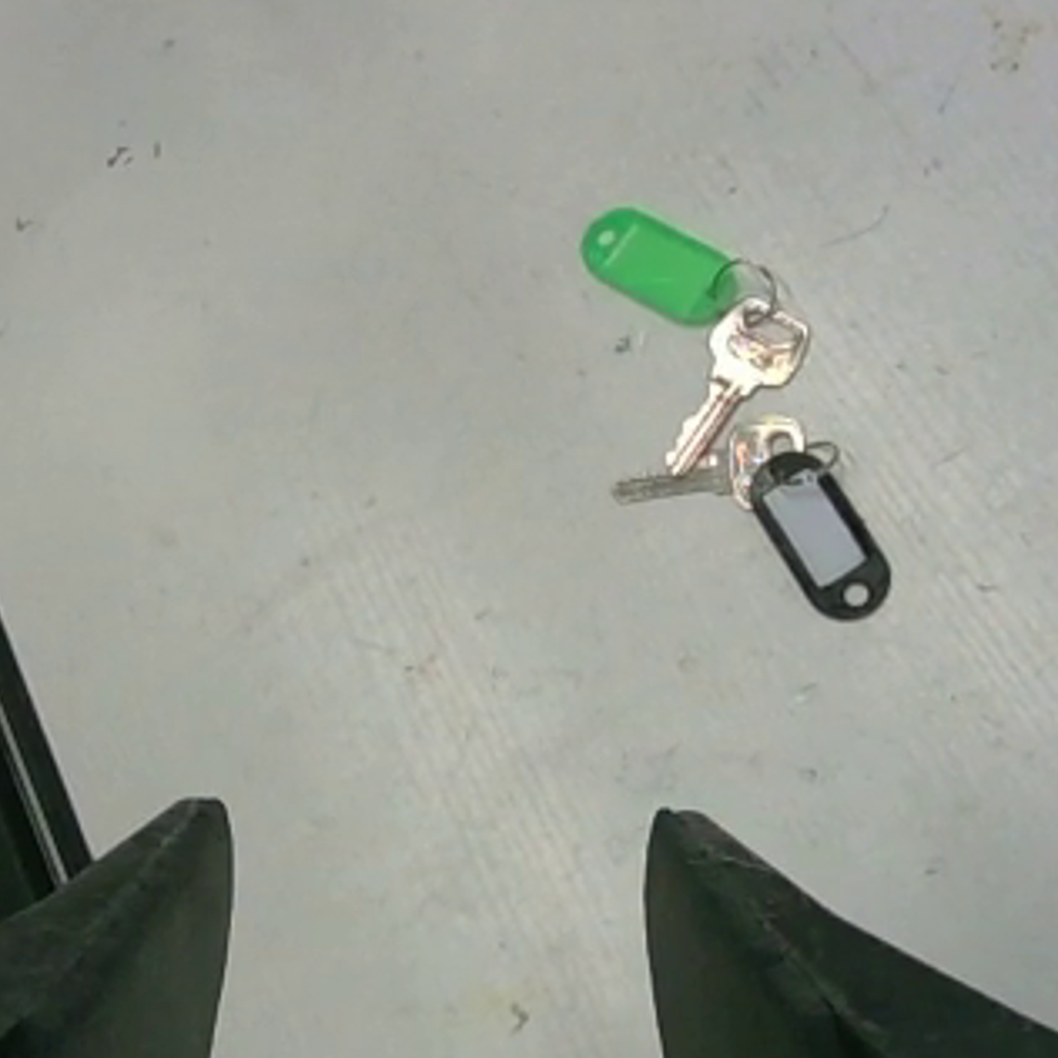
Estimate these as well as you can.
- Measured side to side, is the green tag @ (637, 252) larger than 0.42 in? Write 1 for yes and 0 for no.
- 1
